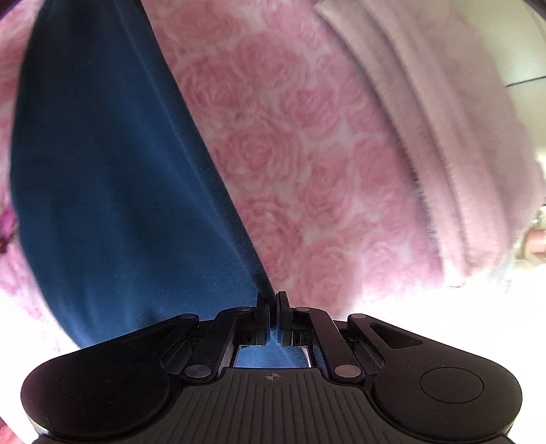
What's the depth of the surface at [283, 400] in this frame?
48 millimeters
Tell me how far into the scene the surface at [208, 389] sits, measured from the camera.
51 millimeters
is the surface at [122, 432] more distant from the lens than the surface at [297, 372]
no
